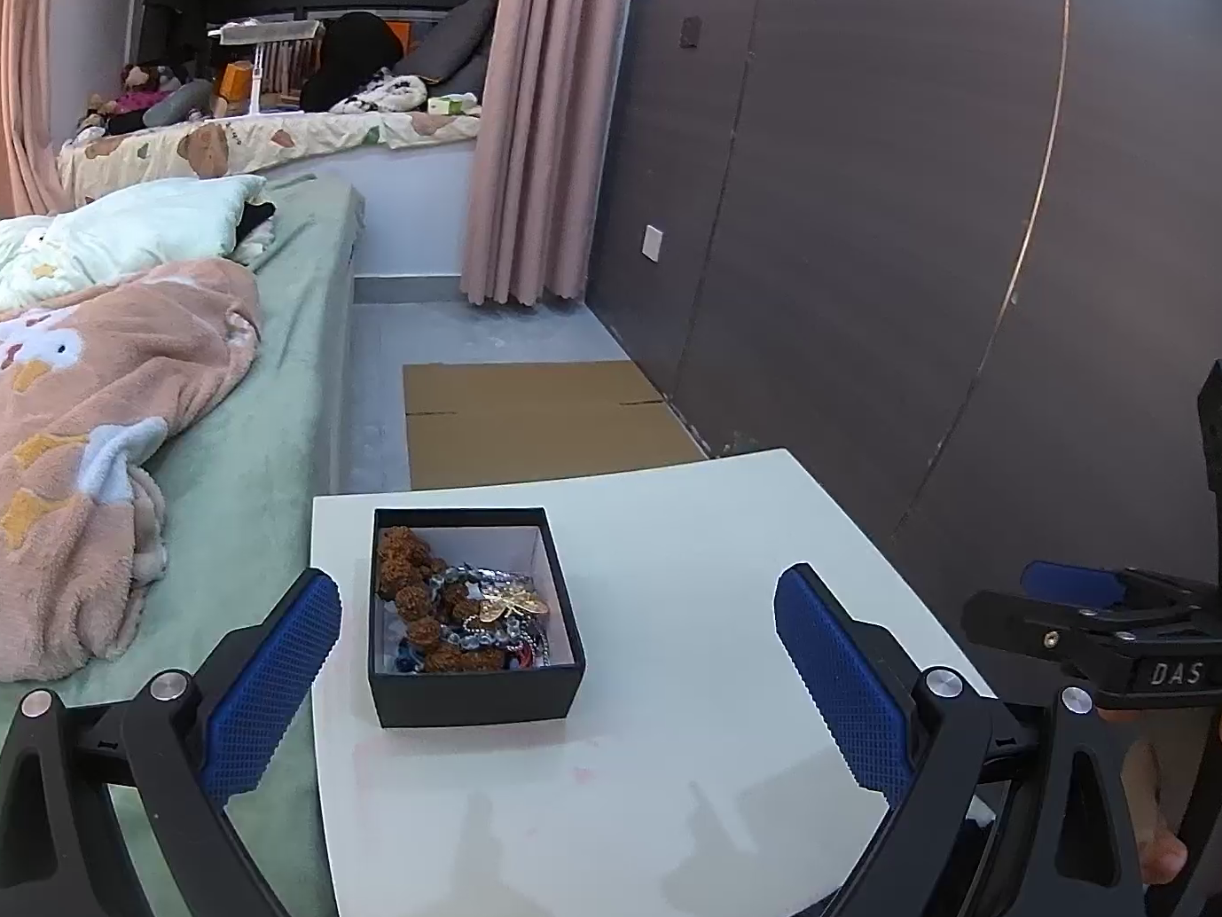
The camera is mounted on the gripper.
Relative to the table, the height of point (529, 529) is 44 millimeters.
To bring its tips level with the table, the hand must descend 184 millimeters.
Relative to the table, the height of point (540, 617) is 17 millimeters.
